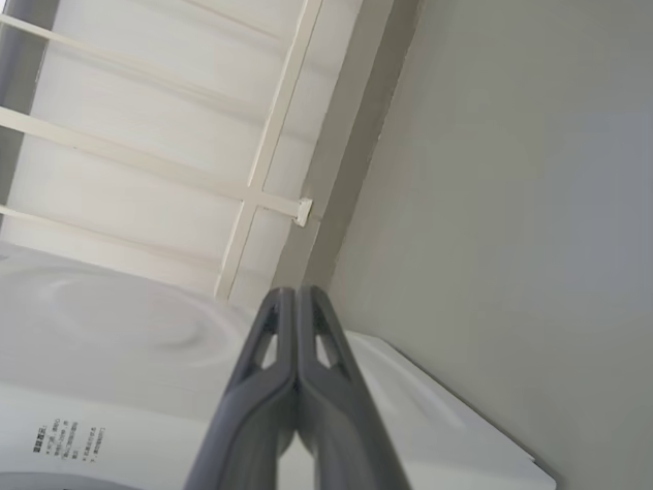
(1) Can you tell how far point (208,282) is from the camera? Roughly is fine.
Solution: 1.20 metres.
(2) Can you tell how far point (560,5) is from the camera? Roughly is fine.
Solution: 0.72 metres.
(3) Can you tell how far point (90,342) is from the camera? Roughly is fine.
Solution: 0.45 metres.
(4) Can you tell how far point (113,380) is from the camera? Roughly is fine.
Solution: 0.39 metres.
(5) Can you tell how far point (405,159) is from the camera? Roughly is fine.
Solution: 1.02 metres.
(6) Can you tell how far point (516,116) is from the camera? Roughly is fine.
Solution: 0.75 metres.
